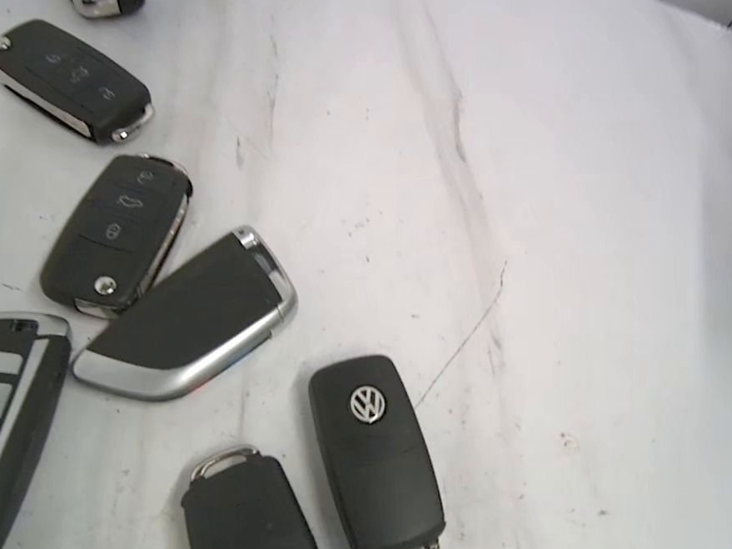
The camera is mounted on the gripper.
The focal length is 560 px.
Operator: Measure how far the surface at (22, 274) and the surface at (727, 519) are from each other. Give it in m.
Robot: 0.276 m
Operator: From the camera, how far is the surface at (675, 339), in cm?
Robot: 24.3 cm
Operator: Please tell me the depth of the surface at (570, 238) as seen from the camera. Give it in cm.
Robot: 26.3 cm
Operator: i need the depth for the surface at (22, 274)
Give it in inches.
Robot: 8.2 in
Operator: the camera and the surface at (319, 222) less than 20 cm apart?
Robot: no
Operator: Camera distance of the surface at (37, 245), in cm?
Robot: 21.6 cm
